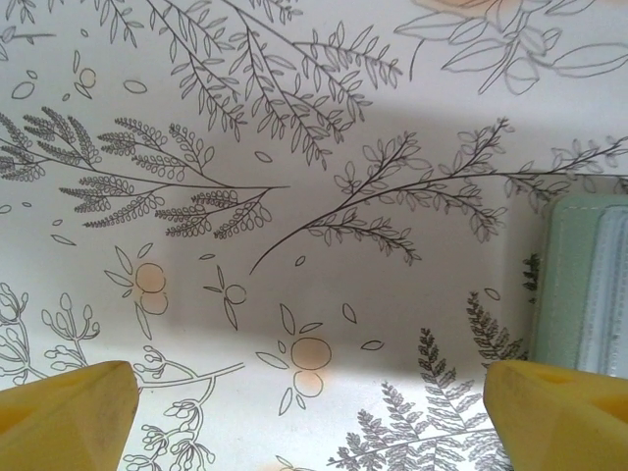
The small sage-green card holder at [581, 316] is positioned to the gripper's right.
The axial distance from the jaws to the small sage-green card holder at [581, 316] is 0.8 inches.
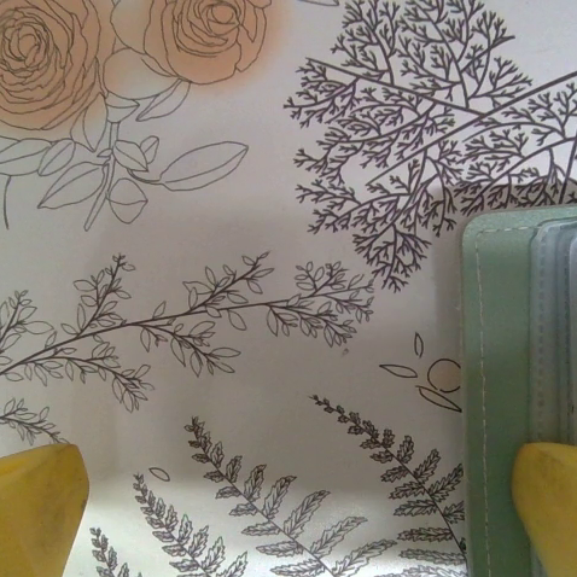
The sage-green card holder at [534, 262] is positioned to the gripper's right.
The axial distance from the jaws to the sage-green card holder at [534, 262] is 0.4 inches.
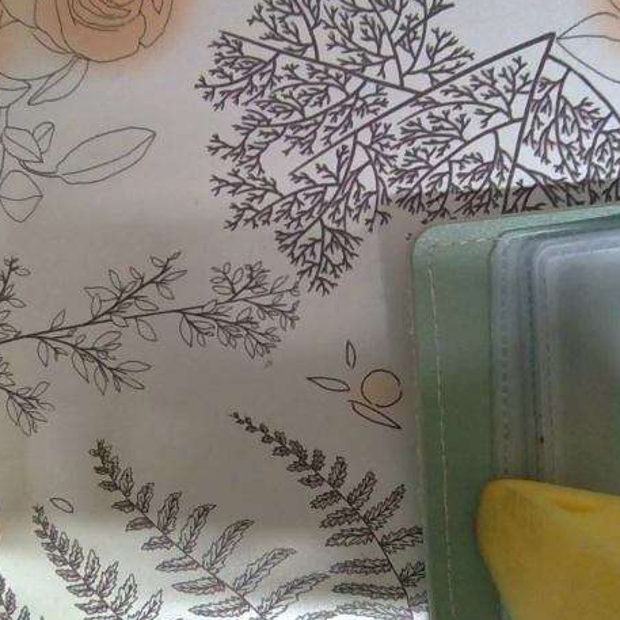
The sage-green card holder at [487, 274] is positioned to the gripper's right.
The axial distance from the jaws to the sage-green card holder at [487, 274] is 0.5 inches.
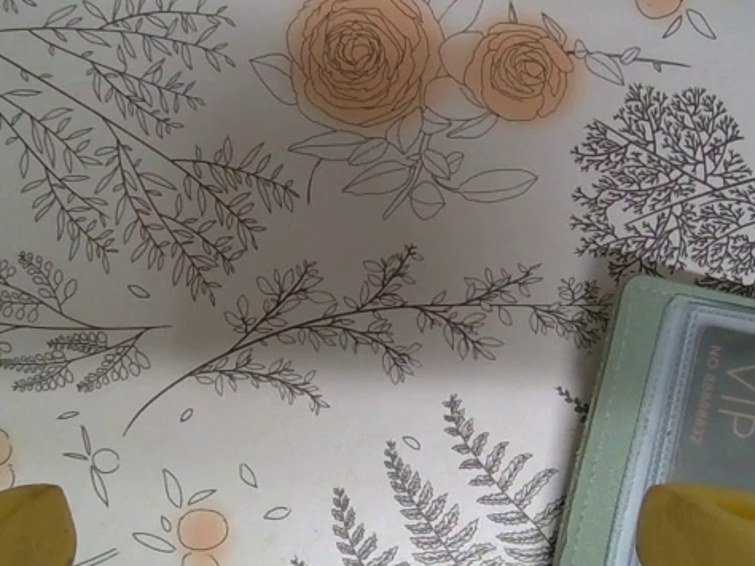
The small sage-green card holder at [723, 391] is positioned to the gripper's right.
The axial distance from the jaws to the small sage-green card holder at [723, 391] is 2.4 inches.
